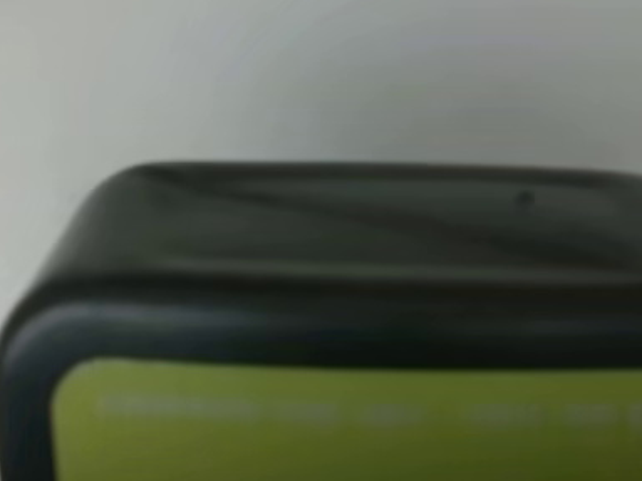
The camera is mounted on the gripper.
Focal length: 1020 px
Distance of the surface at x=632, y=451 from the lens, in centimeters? 8.0 centimeters
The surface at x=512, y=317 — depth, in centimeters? 7.7 centimeters
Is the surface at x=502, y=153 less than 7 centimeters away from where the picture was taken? no
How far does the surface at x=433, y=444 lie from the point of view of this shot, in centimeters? 8.0 centimeters
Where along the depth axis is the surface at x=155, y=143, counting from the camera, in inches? 7.2 inches
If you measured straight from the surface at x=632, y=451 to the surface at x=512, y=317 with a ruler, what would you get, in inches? 0.6 inches
